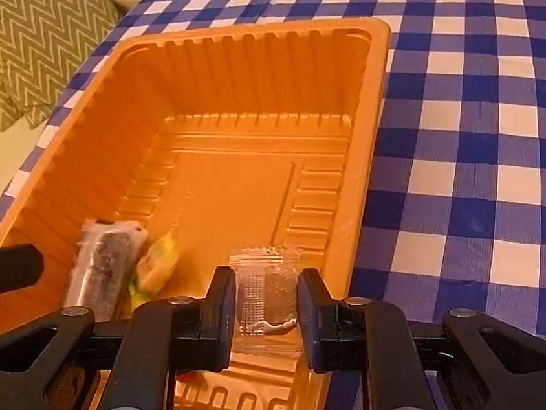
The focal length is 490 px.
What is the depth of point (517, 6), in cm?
37.9
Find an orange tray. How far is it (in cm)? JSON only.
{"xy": [255, 34], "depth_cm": 33.3}
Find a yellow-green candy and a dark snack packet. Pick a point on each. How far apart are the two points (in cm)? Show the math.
Yellow-green candy: pixel (158, 267), depth: about 27.8 cm
Dark snack packet: pixel (103, 267), depth: about 28.1 cm
Offset across the image: about 3.6 cm
Depth offset = 28.1 - 27.8 = 0.3 cm
Total distance = sqrt(offset across the image^2 + depth offset^2) = sqrt(3.6^2 + 0.3^2) = 3.6 cm
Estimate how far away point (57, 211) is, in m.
0.299
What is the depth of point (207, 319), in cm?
9.6
